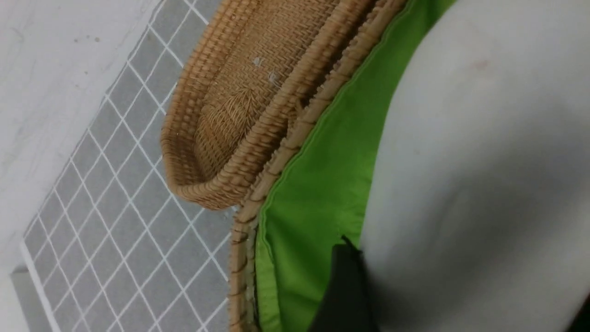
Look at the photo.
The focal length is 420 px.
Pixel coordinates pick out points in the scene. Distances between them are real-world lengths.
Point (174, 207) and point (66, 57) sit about 0.227 metres from each other.
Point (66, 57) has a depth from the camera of 0.480 metres.
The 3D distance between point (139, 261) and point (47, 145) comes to 0.229 metres.
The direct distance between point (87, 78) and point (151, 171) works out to 0.163 metres.
